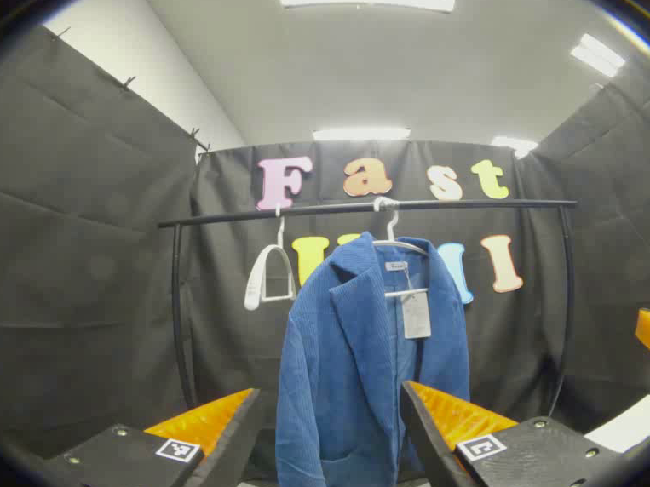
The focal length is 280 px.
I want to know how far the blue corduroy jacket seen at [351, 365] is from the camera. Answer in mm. 368 millimeters from the camera.
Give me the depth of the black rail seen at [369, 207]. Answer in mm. It's 507 millimeters away.
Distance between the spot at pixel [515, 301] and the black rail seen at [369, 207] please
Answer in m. My estimate is 0.95 meters.
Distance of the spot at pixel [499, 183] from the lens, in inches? Depth: 43 inches.
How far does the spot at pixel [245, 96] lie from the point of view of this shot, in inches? Roughly 92 inches.
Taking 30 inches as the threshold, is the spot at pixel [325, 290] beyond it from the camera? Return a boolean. False
